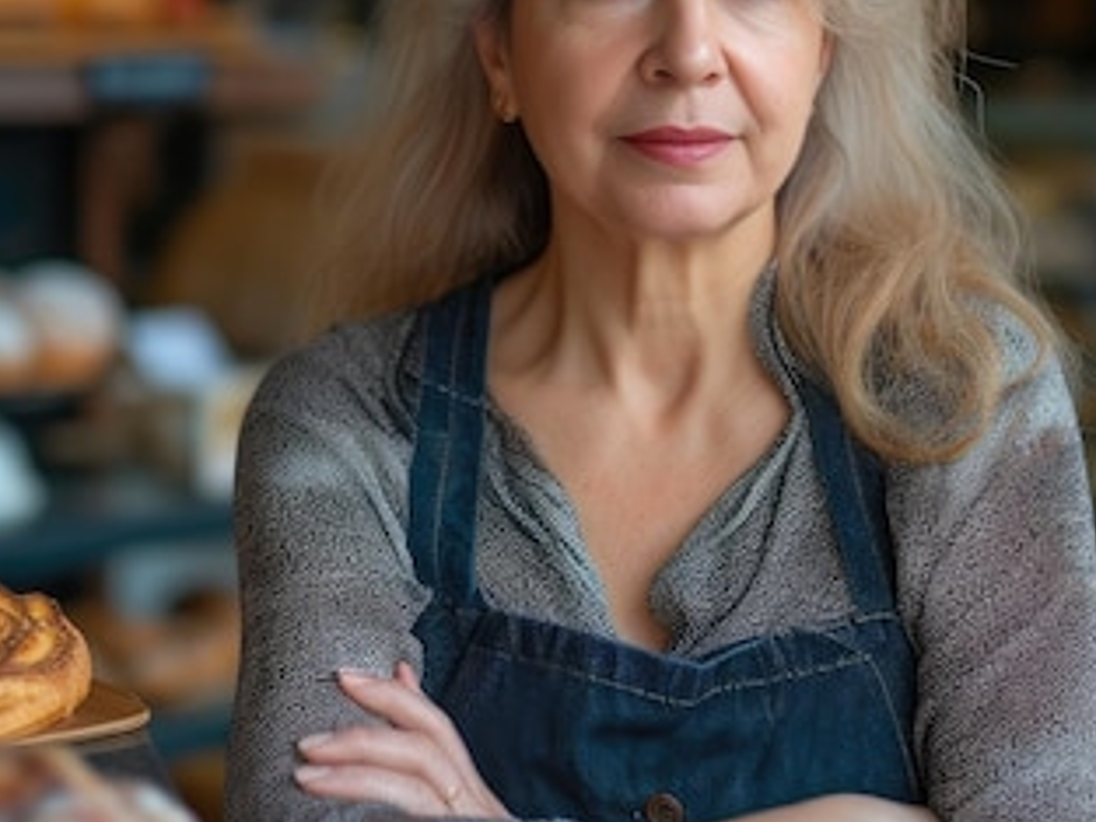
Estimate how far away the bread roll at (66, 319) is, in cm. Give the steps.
Endpoints: (66, 261), (66, 391)
Actual size ≈ 17.5 cm
Apparent size = 391 - 261 = 130 px
Focal length ≈ 2400 px
Depth = focal length * actual size / apparent size = 2400 * 17.5 / 130 = 323.1 cm
